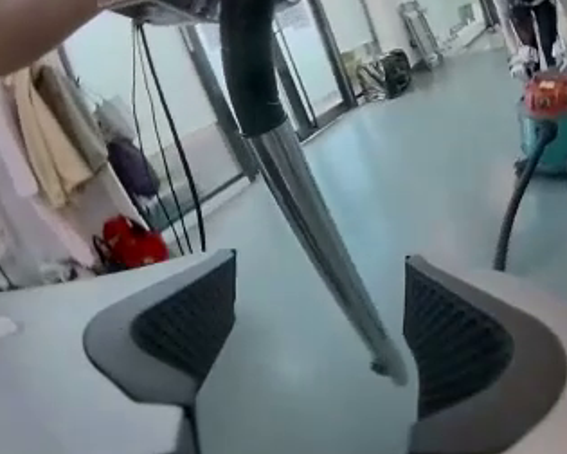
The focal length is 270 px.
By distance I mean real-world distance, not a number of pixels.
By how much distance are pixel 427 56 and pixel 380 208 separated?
313.3cm

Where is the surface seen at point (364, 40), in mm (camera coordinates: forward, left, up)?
(2896, -1048, 2393)

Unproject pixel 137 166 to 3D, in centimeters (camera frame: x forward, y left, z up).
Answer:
(136.5, 76.9, 27.1)

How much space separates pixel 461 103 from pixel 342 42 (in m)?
1.698

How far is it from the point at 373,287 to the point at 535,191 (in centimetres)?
81.0

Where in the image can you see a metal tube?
(319,233)

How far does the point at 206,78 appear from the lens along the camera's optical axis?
1.976 meters

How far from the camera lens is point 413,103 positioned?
232.0 centimetres

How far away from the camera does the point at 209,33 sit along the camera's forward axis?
187.7cm

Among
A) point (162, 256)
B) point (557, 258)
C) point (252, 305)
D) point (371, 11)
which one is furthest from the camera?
point (371, 11)

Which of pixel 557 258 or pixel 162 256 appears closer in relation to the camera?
pixel 557 258

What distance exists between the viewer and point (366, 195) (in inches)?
60.90

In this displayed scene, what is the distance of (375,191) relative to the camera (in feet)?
5.020

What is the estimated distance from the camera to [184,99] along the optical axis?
6.443 ft

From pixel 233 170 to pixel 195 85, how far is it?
0.788m

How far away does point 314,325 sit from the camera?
3.521 ft

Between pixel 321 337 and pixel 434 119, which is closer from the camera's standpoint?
pixel 321 337

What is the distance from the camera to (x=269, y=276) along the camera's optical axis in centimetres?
140.0
